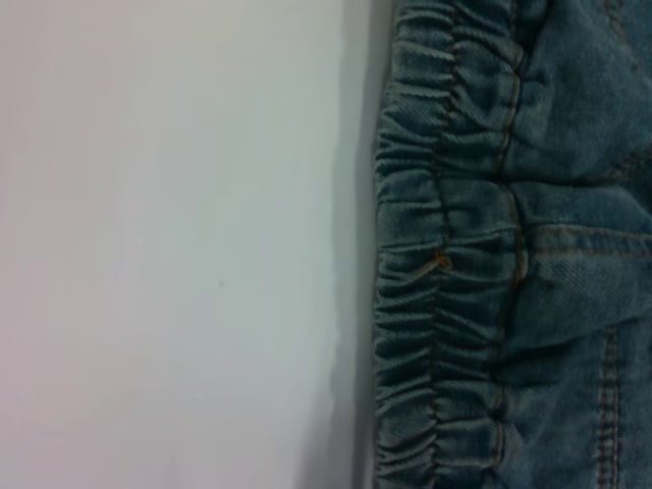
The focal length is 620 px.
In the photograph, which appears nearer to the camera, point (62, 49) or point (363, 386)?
point (62, 49)

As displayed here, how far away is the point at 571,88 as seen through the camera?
0.22m

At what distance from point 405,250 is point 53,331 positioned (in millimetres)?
104

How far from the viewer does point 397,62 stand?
0.640 feet

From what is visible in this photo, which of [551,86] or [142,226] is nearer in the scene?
[142,226]

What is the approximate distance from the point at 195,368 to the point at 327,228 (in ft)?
0.18

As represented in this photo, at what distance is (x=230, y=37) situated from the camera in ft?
0.55

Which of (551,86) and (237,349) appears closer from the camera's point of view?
(237,349)

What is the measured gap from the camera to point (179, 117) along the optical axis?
0.16 m

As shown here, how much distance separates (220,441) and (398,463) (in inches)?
2.39

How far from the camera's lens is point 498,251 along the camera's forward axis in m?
0.21

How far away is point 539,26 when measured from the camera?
215mm

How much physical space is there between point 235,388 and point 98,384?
0.119 feet

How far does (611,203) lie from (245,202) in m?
0.14

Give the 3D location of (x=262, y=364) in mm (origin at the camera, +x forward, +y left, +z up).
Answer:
(174, 16, -33)

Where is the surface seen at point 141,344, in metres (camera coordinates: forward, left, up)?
(0.158, 0.045, -0.025)

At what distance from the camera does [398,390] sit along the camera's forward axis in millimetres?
196

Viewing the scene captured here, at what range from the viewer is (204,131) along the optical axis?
0.17 meters

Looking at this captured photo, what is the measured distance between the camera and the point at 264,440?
0.17 metres

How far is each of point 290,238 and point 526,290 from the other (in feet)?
0.28

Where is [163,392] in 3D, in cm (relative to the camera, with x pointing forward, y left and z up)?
(16.1, 4.0, -3.7)
